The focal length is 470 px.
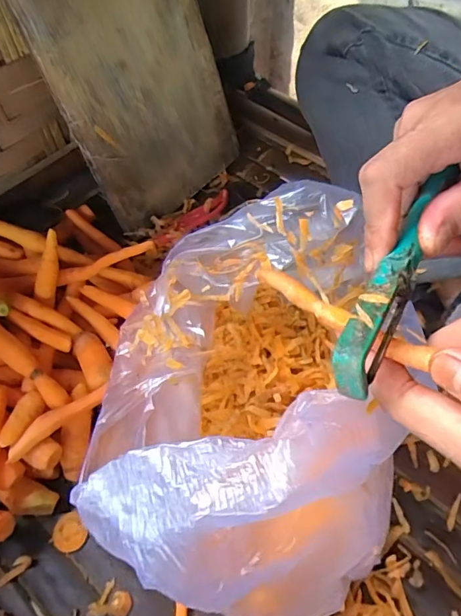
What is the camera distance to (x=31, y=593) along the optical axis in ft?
1.026

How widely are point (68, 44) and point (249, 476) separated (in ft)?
1.042

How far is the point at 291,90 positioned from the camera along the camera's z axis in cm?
107.9

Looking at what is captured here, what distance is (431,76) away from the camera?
357mm

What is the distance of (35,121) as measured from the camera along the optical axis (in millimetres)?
394

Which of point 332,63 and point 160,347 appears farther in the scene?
point 332,63

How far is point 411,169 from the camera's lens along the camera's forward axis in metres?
0.190

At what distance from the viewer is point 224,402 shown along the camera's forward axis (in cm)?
31.9

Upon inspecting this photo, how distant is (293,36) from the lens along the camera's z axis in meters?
1.004

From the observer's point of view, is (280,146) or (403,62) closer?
(403,62)

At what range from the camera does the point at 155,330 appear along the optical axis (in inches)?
10.15

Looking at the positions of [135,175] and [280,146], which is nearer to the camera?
[135,175]

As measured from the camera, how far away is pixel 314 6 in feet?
2.930

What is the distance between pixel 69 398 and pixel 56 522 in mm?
81

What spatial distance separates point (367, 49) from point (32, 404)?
0.380 meters

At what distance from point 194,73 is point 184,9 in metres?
0.052

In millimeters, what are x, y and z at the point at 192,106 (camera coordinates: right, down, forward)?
(-35, -189, 412)

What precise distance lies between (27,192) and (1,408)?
0.684ft

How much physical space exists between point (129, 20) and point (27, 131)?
0.430 ft

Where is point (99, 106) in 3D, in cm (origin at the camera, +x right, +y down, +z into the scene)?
(-10.3, -16.0, 35.2)

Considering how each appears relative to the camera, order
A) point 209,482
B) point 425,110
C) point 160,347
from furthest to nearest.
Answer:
point 160,347
point 425,110
point 209,482

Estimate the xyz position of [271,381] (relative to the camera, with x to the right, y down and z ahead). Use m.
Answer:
(0.028, 0.046, 0.318)

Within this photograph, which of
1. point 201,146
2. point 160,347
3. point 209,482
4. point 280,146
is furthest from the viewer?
point 280,146
